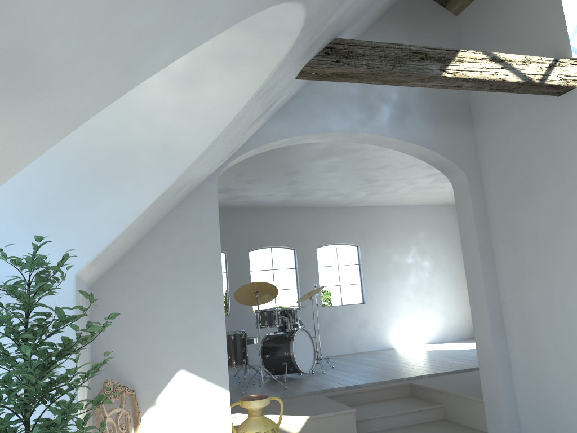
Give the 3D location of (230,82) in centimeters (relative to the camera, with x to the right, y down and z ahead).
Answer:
(-30, -68, 254)

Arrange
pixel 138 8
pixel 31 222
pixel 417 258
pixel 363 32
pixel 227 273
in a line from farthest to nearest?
pixel 417 258, pixel 227 273, pixel 363 32, pixel 31 222, pixel 138 8

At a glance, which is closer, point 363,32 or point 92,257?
point 92,257

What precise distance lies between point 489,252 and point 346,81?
2511mm

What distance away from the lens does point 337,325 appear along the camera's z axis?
387 inches

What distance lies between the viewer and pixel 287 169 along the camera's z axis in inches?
282

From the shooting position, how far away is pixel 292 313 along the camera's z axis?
24.7 ft

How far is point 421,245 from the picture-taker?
1075cm

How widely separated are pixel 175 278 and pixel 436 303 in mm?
7839

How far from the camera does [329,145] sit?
244 inches

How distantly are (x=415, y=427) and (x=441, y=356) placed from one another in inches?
120

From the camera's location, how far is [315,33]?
2.58 m

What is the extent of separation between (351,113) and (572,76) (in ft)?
6.12

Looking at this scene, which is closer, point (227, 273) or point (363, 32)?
point (363, 32)

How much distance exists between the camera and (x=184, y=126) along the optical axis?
2.71 metres

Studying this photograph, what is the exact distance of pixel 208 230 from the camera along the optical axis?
4175 mm

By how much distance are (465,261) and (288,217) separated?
16.8ft

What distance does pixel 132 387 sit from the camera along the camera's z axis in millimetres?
3776

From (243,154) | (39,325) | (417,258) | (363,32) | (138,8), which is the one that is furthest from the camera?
(417,258)

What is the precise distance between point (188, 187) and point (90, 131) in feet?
3.65

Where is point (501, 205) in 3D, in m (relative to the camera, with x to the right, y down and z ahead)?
(2.08, -0.11, 4.88)

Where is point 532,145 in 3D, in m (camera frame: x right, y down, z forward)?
(2.19, -0.64, 4.50)

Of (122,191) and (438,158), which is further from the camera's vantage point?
(438,158)
